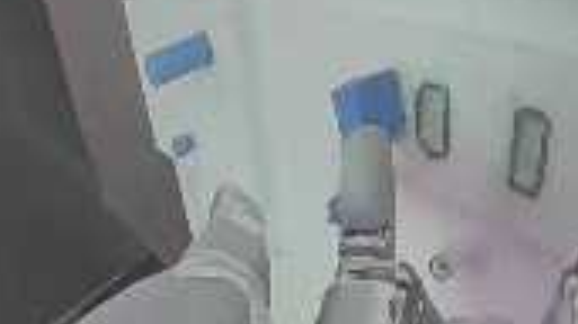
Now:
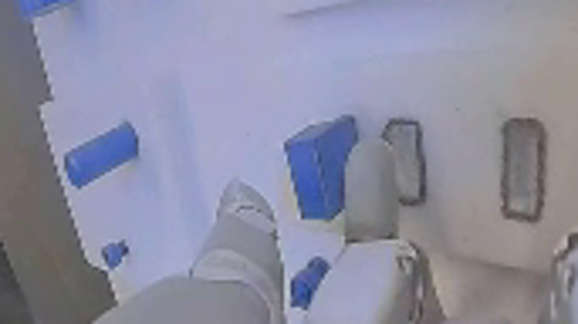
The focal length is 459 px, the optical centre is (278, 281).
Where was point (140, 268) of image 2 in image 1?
[204, 162]
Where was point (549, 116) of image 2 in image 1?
[554, 113]
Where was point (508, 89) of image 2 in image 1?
[524, 81]
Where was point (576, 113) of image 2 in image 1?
out of view
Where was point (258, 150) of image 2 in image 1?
[316, 78]
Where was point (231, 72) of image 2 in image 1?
[298, 8]
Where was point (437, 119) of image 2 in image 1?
[463, 92]
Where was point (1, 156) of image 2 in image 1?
[84, 36]
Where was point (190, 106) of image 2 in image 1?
[261, 29]
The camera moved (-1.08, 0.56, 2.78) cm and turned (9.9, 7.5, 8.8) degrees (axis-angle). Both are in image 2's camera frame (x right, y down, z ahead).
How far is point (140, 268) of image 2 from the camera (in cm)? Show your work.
In image 1: (204, 162)
Lens distortion: too large to triangulate
Estimated depth ~ 28.7 cm
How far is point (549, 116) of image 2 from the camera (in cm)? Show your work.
In image 1: (554, 113)
Lens distortion: too large to triangulate
Estimated depth ~ 10.4 cm
